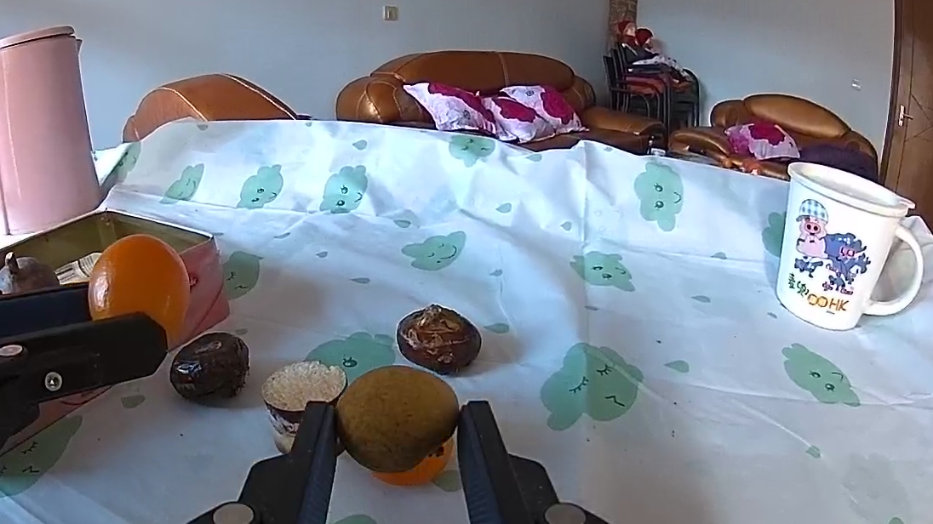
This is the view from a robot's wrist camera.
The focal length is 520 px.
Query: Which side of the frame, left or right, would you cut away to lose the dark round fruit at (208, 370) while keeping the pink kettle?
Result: right
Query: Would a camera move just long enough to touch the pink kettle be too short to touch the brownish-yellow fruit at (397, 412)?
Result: no
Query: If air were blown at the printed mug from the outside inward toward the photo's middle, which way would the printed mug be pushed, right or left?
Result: left
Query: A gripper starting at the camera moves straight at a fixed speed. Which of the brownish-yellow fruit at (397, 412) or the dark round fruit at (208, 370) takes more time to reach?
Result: the dark round fruit
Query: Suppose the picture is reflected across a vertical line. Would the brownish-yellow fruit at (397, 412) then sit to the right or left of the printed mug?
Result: right
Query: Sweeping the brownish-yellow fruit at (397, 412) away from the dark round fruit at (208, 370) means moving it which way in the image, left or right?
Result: right
